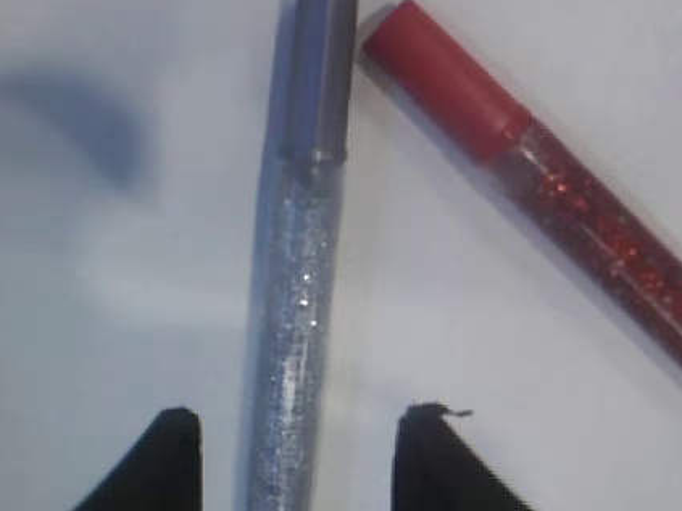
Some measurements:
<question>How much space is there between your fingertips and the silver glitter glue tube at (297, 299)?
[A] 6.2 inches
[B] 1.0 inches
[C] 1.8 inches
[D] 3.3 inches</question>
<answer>C</answer>
